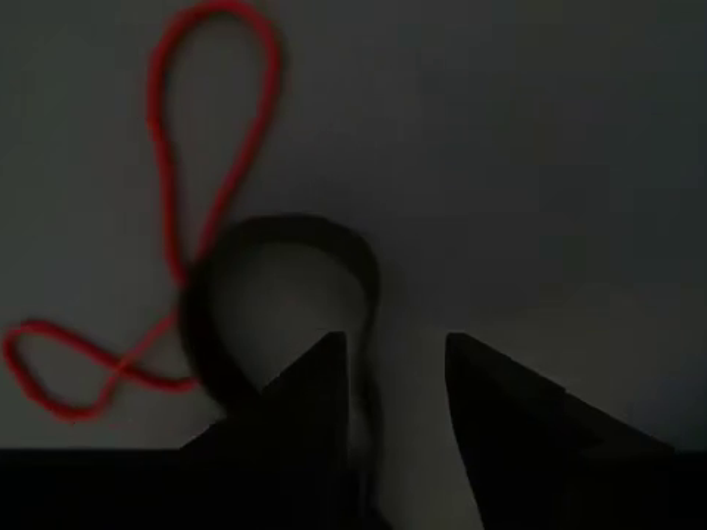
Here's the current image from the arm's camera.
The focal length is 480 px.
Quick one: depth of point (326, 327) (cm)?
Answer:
Estimated at 12.0 centimetres.
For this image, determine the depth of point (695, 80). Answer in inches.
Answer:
I'd say 3.4 inches.
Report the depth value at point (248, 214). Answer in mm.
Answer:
Estimated at 112 millimetres.
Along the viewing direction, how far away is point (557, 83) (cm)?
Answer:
Roughly 9.0 centimetres from the viewpoint.
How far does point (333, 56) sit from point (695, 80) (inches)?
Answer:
The distance is about 2.6 inches.
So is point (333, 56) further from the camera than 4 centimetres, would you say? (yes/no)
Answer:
yes
